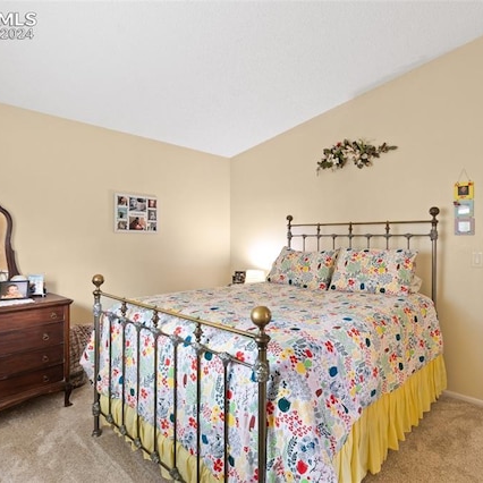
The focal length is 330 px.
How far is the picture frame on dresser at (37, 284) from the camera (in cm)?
270.5
